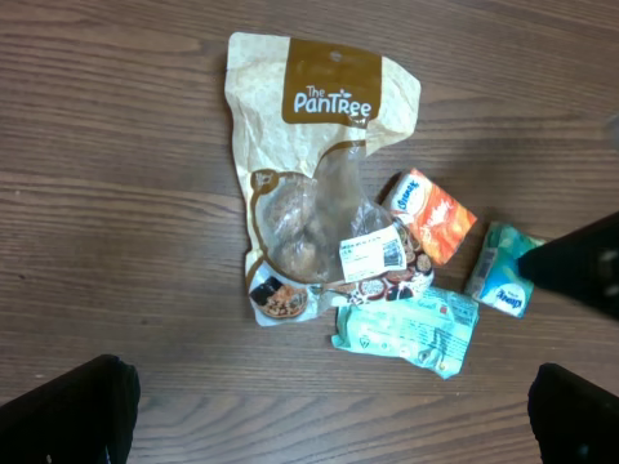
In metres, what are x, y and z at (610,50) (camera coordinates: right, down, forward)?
(0.316, -0.190, 0.421)

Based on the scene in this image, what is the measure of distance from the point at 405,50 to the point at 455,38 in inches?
2.14

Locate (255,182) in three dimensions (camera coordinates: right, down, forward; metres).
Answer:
(-0.041, -0.038, 0.326)

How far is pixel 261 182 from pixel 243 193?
0.02 m

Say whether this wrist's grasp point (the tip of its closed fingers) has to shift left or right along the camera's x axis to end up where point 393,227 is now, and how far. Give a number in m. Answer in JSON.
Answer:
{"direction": "right", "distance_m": 0.059}

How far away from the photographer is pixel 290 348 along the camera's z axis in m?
0.35

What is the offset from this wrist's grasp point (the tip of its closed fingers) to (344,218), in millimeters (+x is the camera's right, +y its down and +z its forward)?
(23, -44, 211)

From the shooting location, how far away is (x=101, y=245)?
321 millimetres

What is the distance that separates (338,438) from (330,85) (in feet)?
0.94

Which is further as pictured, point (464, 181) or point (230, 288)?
point (464, 181)

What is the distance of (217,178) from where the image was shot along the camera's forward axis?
338 mm

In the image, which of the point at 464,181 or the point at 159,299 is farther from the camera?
the point at 464,181

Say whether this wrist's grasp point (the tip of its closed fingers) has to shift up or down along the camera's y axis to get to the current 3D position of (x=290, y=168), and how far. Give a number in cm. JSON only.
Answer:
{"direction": "up", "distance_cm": 8.2}

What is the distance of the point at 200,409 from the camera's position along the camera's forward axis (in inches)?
13.17

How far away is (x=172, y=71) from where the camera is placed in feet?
1.09

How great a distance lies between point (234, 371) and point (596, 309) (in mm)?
263

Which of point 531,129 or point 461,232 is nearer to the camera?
point 461,232

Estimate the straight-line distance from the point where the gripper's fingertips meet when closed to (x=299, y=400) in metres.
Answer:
0.28

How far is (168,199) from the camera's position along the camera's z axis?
0.33 metres

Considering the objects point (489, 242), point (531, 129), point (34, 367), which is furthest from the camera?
point (531, 129)

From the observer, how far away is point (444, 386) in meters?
0.38

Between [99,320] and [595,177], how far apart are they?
0.48m

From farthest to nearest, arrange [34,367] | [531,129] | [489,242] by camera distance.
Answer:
[531,129]
[489,242]
[34,367]

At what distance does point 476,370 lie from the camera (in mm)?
383

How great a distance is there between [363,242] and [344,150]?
6.8 centimetres

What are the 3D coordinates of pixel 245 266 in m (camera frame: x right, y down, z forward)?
(-0.051, 0.028, 0.340)

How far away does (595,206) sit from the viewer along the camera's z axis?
1.359ft
